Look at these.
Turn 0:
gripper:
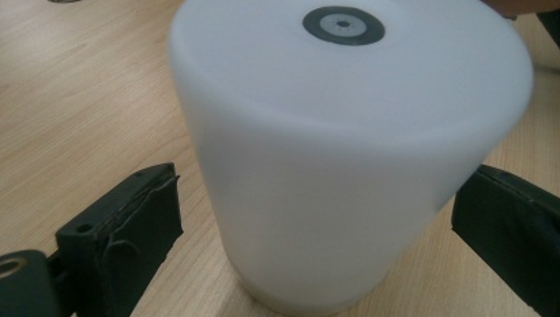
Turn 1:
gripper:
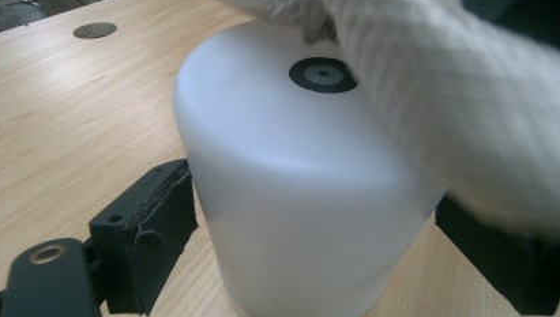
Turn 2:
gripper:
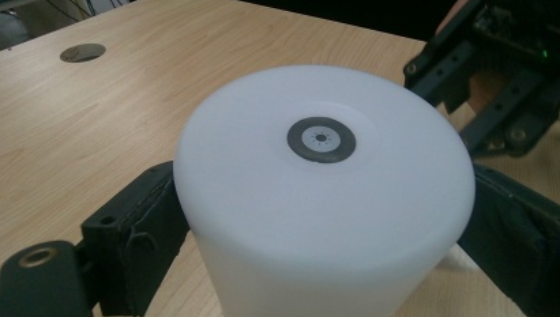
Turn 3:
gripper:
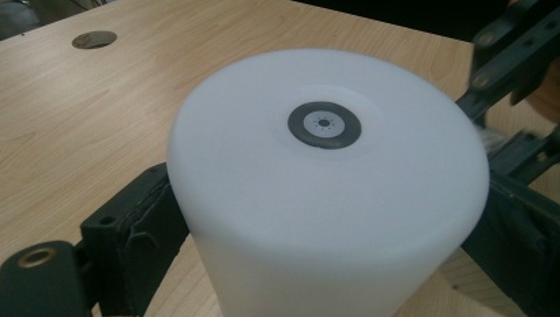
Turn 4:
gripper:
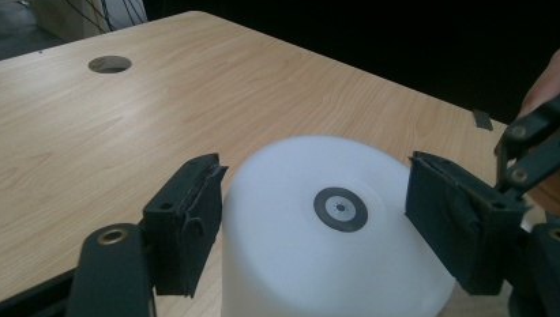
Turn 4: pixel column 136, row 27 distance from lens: 18.6 inches
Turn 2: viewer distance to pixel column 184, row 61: 13.7 inches
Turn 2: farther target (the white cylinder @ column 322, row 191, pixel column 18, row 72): pixel column 18, row 72
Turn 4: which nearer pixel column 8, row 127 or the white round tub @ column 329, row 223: the white round tub @ column 329, row 223
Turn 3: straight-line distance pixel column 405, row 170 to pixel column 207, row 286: 5.6 inches
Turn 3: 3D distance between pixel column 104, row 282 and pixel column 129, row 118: 8.8 inches
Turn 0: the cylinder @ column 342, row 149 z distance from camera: 2.1 inches
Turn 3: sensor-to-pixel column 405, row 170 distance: 2.4 inches
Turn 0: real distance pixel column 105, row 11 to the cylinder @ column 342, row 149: 14.2 inches
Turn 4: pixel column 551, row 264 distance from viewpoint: 2.0 inches
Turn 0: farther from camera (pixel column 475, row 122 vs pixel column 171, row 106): pixel column 171, row 106
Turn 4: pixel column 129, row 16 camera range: 58.8 inches
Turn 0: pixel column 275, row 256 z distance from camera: 3.7 inches
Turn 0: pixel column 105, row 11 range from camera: 12.4 inches
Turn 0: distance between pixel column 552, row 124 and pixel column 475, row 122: 9.7 inches
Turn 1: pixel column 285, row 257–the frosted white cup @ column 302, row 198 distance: 1.0 inches
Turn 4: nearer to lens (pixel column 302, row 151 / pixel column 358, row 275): pixel column 358, row 275
